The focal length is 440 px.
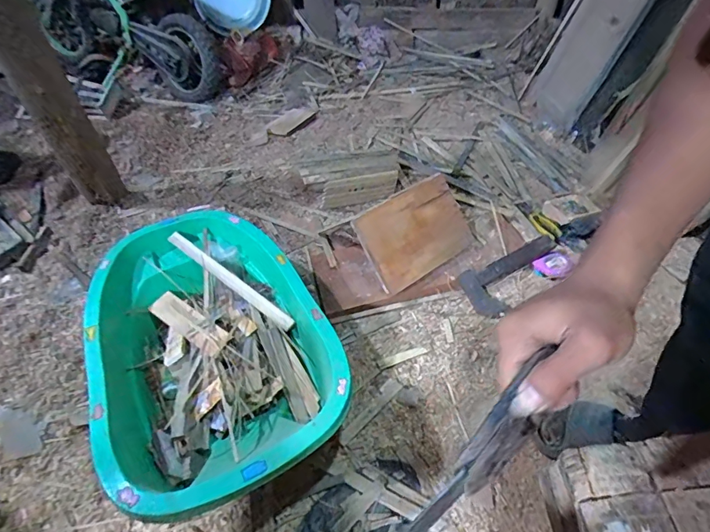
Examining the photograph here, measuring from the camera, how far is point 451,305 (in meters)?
1.061

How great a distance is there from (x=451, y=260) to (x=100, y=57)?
1.968 meters

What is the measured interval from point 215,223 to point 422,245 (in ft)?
1.679

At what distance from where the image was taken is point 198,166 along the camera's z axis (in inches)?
62.75

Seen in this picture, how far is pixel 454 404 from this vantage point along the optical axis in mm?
897

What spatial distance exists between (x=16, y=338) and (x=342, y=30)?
80.28 inches

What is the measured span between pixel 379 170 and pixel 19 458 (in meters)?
1.086

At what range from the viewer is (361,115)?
1.792 m

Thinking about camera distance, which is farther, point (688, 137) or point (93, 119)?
point (93, 119)

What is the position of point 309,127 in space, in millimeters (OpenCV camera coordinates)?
(-180, -546, 1741)

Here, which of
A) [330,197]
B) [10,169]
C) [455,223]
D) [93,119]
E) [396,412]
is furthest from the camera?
[93,119]

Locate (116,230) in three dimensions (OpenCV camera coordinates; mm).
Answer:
(-710, -107, 1335)

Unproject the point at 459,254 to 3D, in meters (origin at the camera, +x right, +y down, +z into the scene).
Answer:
(0.264, -0.030, 1.107)

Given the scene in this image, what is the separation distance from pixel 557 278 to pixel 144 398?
0.950 meters

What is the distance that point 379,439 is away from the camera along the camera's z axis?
2.804 feet

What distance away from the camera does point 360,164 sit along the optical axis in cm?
132.9

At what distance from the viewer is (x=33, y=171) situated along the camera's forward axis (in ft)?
5.118

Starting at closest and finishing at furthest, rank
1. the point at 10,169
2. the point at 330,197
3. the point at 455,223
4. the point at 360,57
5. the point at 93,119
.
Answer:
the point at 455,223 → the point at 330,197 → the point at 10,169 → the point at 93,119 → the point at 360,57

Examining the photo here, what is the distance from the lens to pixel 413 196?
3.493 ft

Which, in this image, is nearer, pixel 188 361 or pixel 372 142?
pixel 188 361

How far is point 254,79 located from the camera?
207.3 cm

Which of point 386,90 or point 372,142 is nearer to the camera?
point 372,142

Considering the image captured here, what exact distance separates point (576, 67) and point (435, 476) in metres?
1.456
